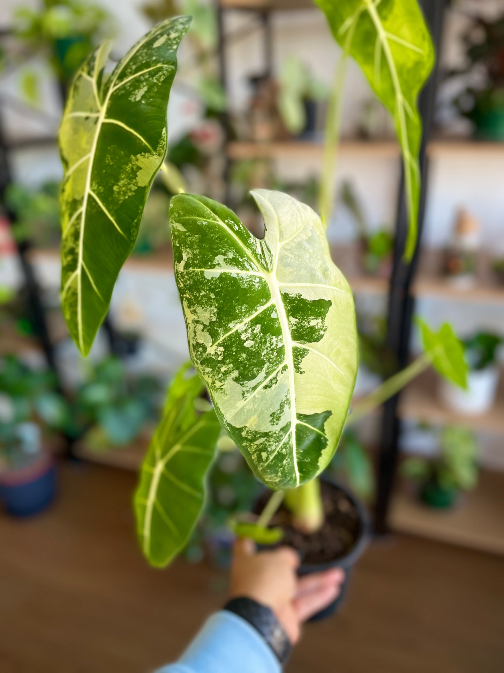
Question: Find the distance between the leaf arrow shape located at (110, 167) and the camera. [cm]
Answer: 45.1cm

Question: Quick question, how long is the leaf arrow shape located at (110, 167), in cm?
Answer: 21.4cm

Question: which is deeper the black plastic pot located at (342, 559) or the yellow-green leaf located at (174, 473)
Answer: the black plastic pot

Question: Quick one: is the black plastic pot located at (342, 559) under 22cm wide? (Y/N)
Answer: Y

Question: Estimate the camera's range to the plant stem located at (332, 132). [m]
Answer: 0.670m

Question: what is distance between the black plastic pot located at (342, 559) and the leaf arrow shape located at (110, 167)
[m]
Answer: 0.509m

